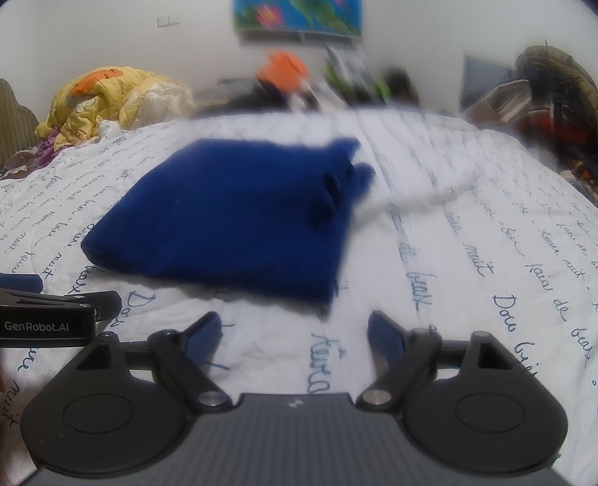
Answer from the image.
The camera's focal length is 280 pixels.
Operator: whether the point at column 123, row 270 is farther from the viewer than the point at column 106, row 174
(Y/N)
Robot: N
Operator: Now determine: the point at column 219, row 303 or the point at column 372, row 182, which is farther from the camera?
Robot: the point at column 372, row 182
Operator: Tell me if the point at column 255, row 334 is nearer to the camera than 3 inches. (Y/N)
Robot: N
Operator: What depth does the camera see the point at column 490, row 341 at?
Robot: 2.9 inches
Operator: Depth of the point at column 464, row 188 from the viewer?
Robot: 12.1 inches
